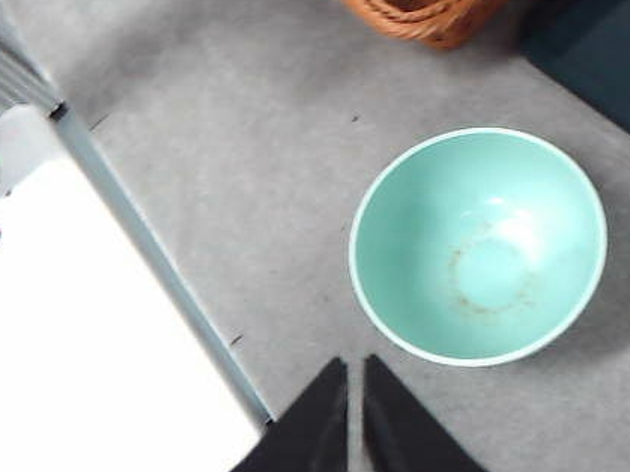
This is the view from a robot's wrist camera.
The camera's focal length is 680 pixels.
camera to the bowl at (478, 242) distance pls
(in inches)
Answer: 14.6 inches
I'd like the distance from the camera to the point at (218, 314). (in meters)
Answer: 0.419 meters
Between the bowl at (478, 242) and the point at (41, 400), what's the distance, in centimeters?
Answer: 29.2 centimeters
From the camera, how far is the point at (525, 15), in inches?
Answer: 16.1 inches
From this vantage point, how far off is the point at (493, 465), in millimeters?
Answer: 328 millimeters
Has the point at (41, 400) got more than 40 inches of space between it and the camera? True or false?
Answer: False
